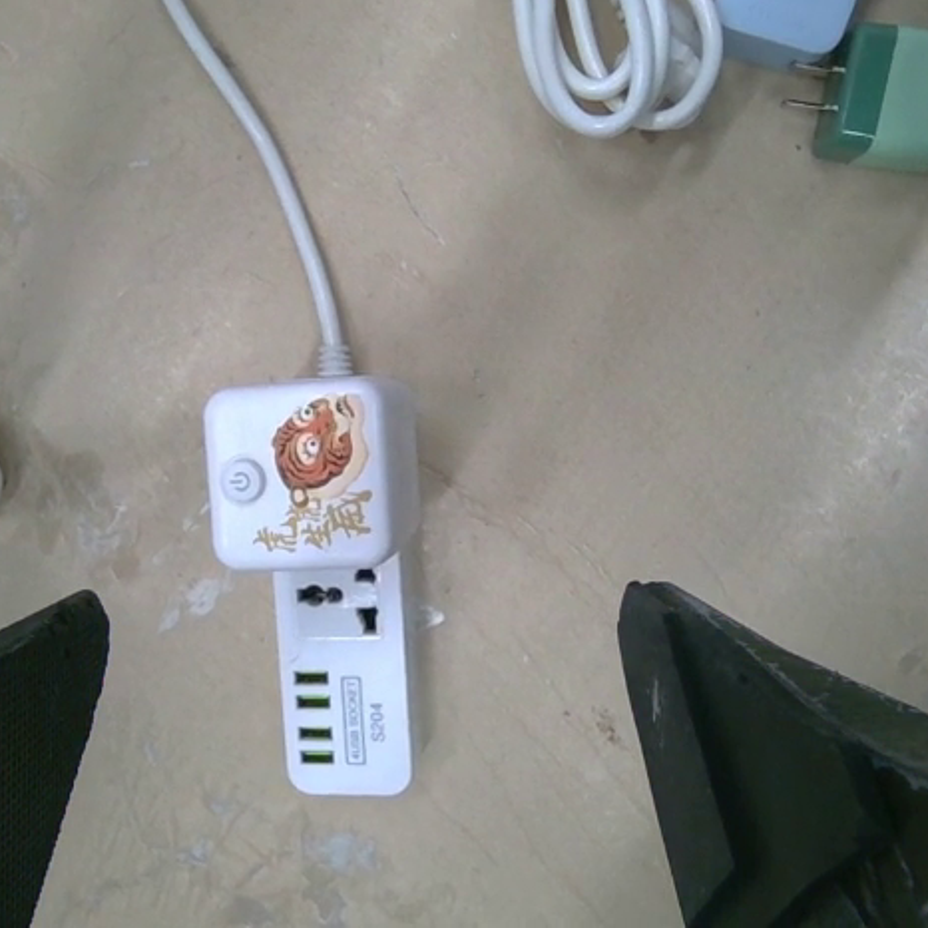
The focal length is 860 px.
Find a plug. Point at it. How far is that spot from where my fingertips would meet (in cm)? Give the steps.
Where the fingertips would meet: at (375, 598), depth ~ 14.8 cm
Plug: at (903, 72), depth ~ 28.2 cm
Forward = object depth - fingertip depth = 28.2 - 14.8 = 13.4 cm
Right of the fingertips ~ 16.8 cm
Down from the fingertips ~ -15.2 cm
Straight-line distance = sqrt(forward**2 + right**2 + down**2) = sqrt(13.4**2 + 16.8**2 + (-15.2)**2) = 26.3 cm
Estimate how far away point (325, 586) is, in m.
0.32
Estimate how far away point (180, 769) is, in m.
0.37
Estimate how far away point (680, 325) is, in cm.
32.2
